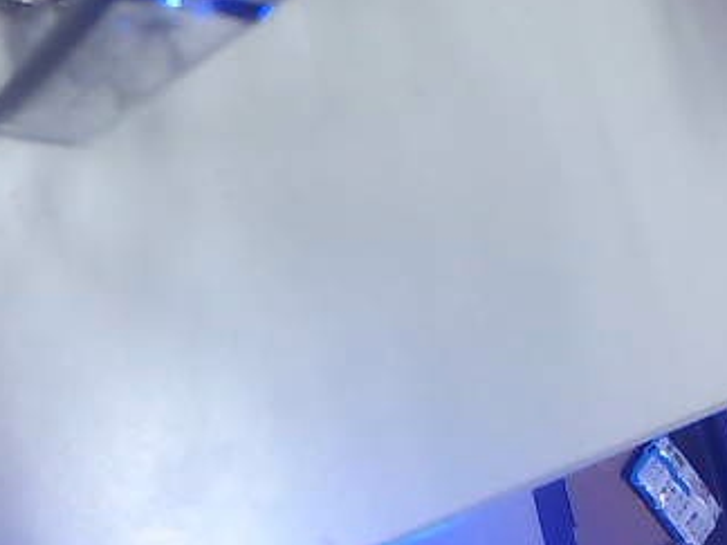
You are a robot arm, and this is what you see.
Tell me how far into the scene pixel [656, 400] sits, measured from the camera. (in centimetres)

~23.5 centimetres

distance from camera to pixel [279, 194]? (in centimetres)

~19.6 centimetres

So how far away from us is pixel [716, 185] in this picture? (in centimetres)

~25.9 centimetres

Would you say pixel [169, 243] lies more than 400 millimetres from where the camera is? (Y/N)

N

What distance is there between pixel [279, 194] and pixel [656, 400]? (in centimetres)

~10.1 centimetres

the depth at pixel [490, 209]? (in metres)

~0.221 metres

